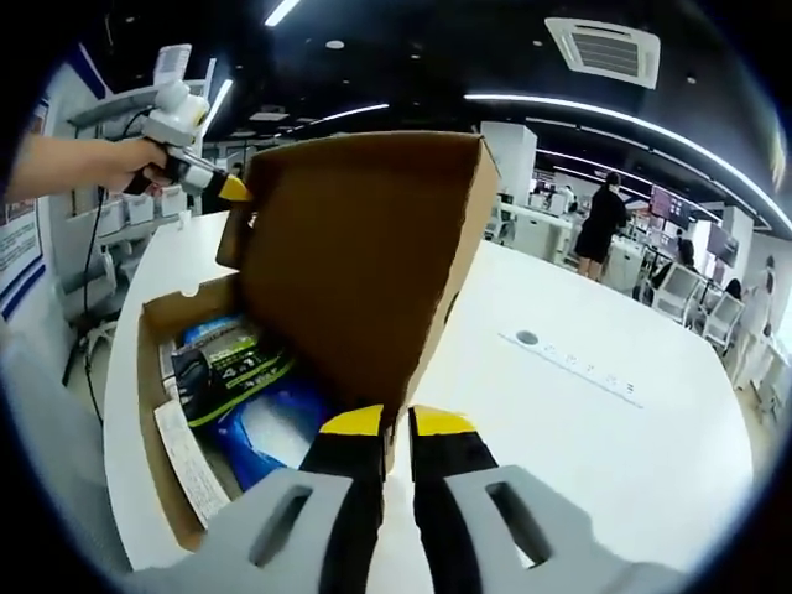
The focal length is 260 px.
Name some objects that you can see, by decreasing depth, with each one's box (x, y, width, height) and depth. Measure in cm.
- white office chair: [485, 199, 29, 46]; 295.8 cm
- blue plastic package: [182, 314, 59, 30]; 26.1 cm
- blue plastic package: [208, 368, 126, 123]; 15.6 cm

